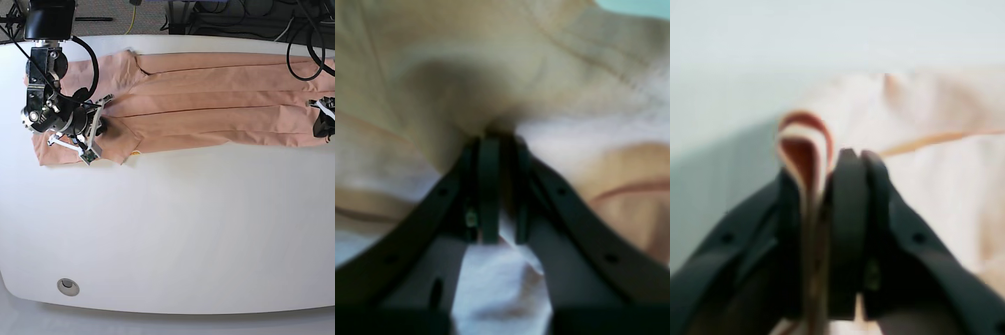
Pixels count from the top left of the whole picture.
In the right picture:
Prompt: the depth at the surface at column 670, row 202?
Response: Roughly 0.16 m

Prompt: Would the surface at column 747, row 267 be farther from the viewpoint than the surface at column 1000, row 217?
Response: No

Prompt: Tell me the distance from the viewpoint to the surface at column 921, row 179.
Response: Roughly 0.17 m

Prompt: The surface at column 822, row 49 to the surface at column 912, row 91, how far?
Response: Roughly 0.04 m

